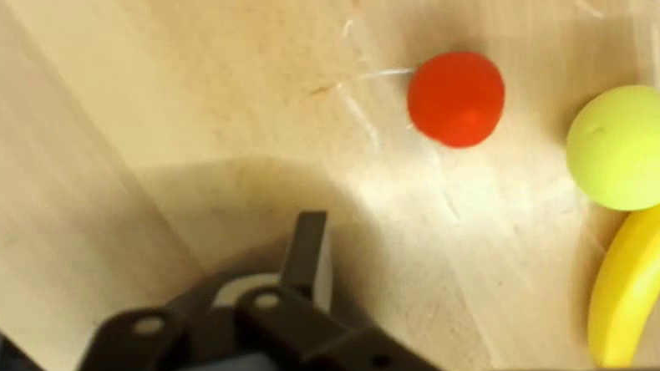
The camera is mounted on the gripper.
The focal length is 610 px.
What is the direct line distance between the banana at (624,294) and the spot at pixel (86,186)? Measure in centimeters.
I get 30.1 centimetres.
As seen in the photo, which lies farther from the camera: the spot at pixel (561,139) or the spot at pixel (577,312)?
The spot at pixel (577,312) is the farther one.
In this picture, how far from the camera is the banana at (624,294)? Measure in centimeters.
33.9 centimetres or so.
Tell me how far into the scene the spot at pixel (371,275) sits, measured from the camera. Measure in centimeters.
Close to 36.5 centimetres.
Guess how far the spot at pixel (486,263) is from the lens. Measure in centimeters.
About 36.3 centimetres.
With the spot at pixel (86,186) as zero, what's the depth of the spot at pixel (541,310)? Measure in centimeters.
It's 5.4 centimetres farther away.
